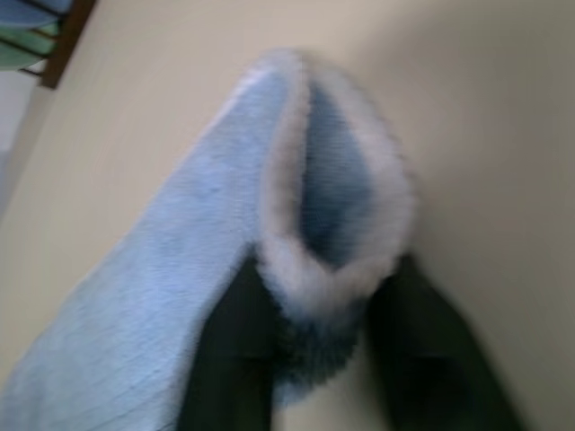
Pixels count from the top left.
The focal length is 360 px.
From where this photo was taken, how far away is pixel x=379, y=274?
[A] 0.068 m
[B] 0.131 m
[A]
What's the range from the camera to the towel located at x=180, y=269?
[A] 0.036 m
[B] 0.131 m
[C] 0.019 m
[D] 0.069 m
[B]
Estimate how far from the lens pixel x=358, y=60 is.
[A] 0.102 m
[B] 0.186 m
[A]
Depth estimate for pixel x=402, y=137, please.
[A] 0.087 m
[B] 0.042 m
[A]
